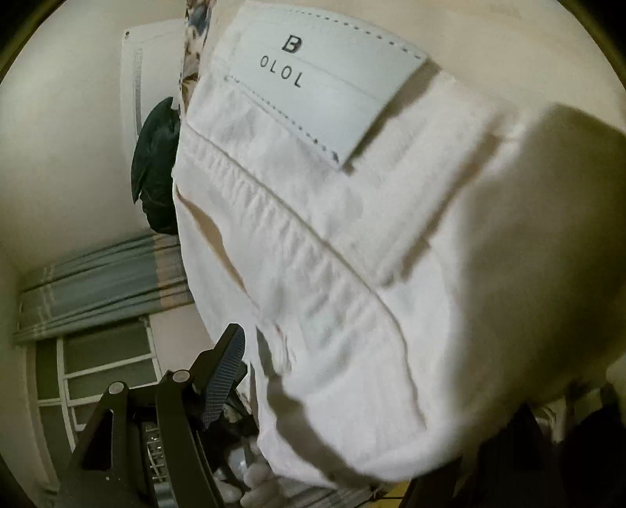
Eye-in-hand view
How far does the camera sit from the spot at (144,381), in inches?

63.2 inches

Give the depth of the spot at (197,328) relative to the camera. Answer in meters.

1.996 meters

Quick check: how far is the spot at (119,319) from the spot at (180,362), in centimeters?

80.4 centimeters

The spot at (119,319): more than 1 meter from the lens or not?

yep

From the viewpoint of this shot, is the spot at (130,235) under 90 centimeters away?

nope

